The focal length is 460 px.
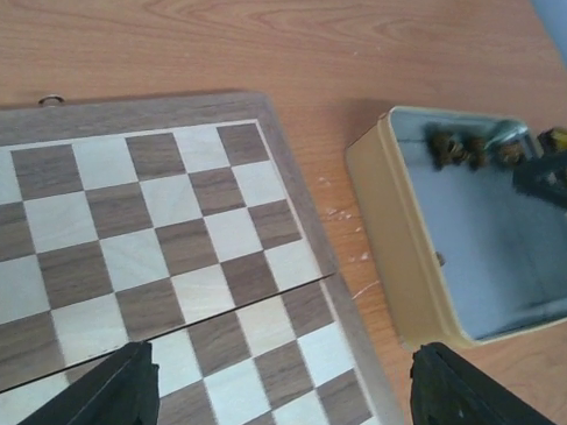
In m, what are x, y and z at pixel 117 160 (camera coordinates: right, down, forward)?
(-0.098, -0.031, 0.265)

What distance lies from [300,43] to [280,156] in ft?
0.49

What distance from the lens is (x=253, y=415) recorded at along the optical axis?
9.63 inches

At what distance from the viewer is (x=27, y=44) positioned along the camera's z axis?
293mm

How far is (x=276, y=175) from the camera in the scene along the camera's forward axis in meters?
0.31

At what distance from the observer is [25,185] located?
0.24 m

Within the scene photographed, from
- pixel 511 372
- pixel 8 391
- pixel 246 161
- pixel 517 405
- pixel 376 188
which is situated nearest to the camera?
pixel 517 405

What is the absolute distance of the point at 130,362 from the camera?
8.1cm

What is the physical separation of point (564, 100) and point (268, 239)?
1.729 ft

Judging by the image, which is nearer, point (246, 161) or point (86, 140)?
point (86, 140)

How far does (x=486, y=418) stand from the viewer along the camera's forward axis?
6.3 cm

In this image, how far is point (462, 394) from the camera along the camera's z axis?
70 millimetres

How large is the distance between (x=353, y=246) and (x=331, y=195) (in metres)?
0.04

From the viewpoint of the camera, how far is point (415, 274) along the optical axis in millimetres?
314

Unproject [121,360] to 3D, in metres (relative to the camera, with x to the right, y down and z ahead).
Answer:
(-0.029, 0.026, 0.081)

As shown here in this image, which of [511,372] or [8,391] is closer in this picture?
[8,391]

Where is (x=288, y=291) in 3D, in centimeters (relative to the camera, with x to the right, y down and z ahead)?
(0.3, 4.9, 28.5)

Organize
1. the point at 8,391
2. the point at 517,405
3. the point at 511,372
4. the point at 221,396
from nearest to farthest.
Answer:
the point at 517,405 → the point at 8,391 → the point at 221,396 → the point at 511,372

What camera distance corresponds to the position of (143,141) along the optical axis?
0.911 feet

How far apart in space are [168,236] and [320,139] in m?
0.17

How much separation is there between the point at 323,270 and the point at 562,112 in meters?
0.48

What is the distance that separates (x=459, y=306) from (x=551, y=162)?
0.486ft

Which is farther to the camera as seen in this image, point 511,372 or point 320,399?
point 511,372
